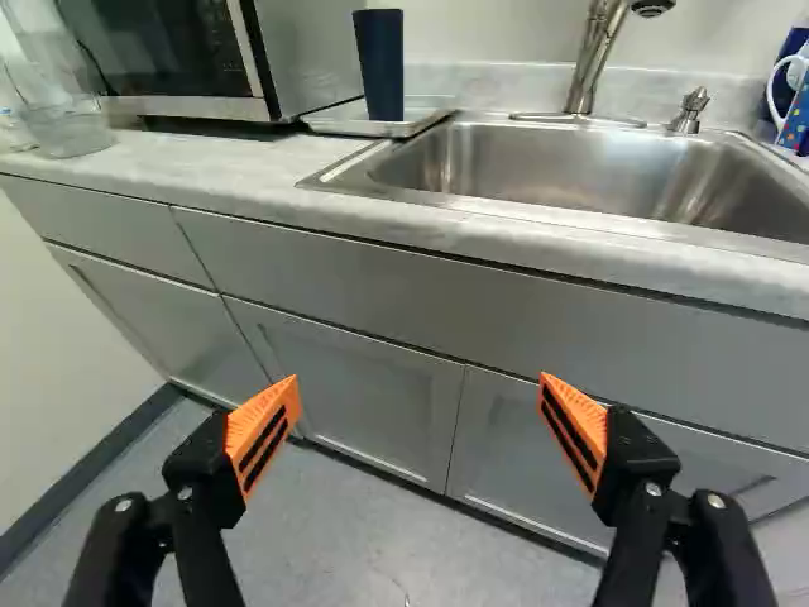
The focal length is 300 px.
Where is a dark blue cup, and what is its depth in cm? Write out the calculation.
Position in the image: (377, 25)
Edges: (361, 65), (403, 64)
Span in the image = sqrt((403 - 361)**2 + (65 - 64)**2) = 42 px
Real span ~ 7.5 cm
Distance from the camera = focal length * real span / span in the image = 300 * 7.5 / 42 = 53.6 cm
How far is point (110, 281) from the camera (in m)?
0.70
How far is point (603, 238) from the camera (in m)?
0.27
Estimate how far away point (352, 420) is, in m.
0.75
